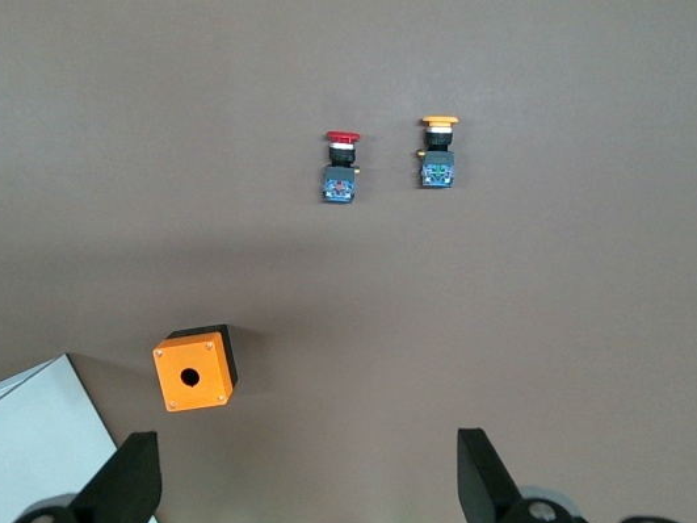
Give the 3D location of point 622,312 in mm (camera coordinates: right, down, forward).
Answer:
(335, 62, 622)

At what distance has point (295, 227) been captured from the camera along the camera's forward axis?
0.604 m

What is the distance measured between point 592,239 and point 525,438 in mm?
266

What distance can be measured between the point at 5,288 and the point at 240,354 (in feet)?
0.993

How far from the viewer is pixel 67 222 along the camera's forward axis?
60.4 centimetres

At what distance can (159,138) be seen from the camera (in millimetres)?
584

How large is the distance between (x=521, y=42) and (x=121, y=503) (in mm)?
585

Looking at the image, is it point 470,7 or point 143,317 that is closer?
point 470,7

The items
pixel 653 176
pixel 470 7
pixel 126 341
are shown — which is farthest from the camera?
pixel 126 341

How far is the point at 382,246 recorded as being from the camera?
60.8 centimetres

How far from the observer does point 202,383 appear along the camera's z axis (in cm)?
57.8

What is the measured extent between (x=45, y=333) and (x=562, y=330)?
2.117 feet

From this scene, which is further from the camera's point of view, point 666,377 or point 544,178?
point 666,377

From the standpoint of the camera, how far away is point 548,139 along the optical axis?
22.87 inches

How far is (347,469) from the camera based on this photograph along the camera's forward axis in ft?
2.192

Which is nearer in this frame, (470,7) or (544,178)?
(470,7)

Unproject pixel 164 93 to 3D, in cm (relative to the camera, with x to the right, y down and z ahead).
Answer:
(-21.0, -19.2, 57.3)

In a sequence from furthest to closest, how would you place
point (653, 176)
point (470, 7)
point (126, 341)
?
point (126, 341) > point (653, 176) > point (470, 7)

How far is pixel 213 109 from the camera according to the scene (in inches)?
22.69

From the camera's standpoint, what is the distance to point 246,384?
0.645m

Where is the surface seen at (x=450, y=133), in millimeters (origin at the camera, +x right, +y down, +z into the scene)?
(112, -141, 558)

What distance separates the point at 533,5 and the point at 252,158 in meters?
0.354

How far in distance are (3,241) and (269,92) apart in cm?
37.3
